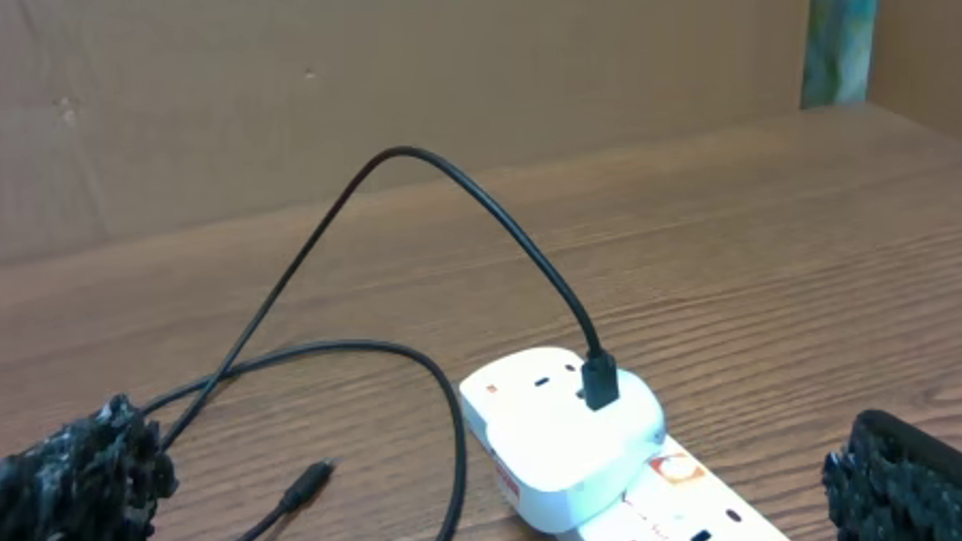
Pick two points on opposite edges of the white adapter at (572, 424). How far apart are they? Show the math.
Actual span ≈ 6.8 cm
Edges: (496, 464), (647, 386)
Apparent span = √((647 - 496)² + (464 - 386)²) = 170 px
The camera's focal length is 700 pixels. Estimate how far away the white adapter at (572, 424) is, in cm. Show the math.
Distance from the camera = focal length · actual span / apparent span = 700 · 6.8 / 170 = 28.0 cm
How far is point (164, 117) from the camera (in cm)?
56.7
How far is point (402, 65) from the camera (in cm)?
59.9
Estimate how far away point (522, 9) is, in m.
0.61
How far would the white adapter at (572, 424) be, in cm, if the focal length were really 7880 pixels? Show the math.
Distance from the camera = focal length · actual span / apparent span = 7880 · 6.8 / 170 = 315.2 cm
